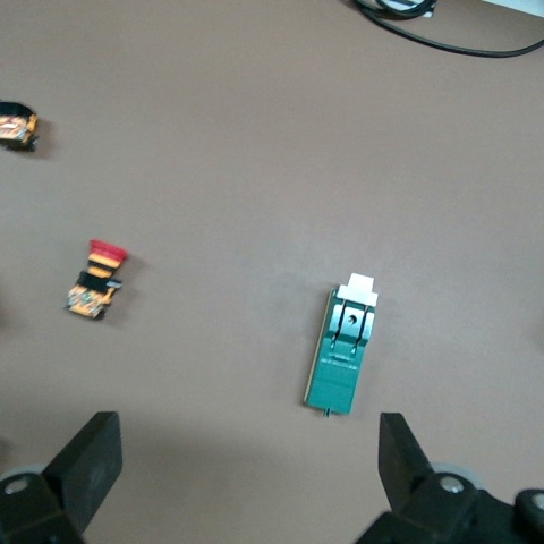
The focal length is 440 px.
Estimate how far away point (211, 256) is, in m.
0.471
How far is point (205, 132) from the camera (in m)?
0.493
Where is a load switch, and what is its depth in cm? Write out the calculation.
Position in the image: (343, 348)
Opposite edges: (325, 413), (360, 275)
Size in pixels = √((360 − 325)² + (413 − 275)²) = 142 px
Physical size ≈ 14.0 cm
Distance = focal length × physical size / size in pixels = 440 × 14.0 / 142 = 43.4 cm
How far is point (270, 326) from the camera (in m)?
0.462
